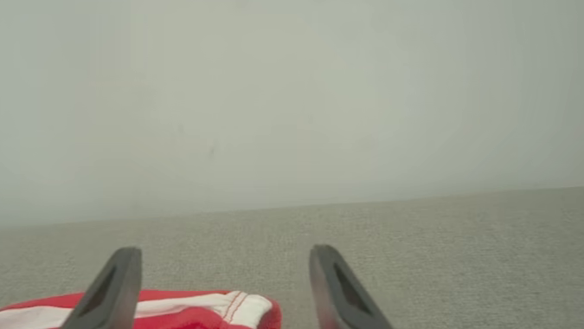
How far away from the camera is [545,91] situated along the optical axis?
476mm

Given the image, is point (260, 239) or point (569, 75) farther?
point (569, 75)

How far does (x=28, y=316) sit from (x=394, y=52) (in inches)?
15.79

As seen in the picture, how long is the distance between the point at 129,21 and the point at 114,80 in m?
0.064

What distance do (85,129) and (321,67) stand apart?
0.909ft

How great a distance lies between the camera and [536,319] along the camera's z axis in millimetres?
238

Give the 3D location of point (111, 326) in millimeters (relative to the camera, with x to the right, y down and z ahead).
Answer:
(-36, 32, 78)

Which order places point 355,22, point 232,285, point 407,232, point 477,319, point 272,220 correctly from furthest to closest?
point 355,22
point 272,220
point 407,232
point 232,285
point 477,319

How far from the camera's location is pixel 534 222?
0.334m

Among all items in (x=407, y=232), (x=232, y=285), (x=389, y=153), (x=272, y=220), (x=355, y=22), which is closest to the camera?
(x=232, y=285)

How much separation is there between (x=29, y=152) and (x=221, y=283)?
37.0cm

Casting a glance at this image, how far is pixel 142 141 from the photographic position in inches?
19.56

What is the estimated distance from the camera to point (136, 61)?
0.465 m

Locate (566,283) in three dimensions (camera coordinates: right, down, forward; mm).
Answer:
(167, 73, 266)

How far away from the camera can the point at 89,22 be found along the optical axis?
0.449m

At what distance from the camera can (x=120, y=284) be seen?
0.088 meters

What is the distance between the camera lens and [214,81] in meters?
0.472

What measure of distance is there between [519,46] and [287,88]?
8.91 inches

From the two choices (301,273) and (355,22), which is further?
(355,22)

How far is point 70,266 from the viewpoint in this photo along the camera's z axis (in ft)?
1.002

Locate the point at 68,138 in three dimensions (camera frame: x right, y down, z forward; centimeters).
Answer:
(-26.5, -3.4, 49.5)

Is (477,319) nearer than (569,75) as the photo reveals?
Yes

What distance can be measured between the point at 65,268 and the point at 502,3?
0.453 metres
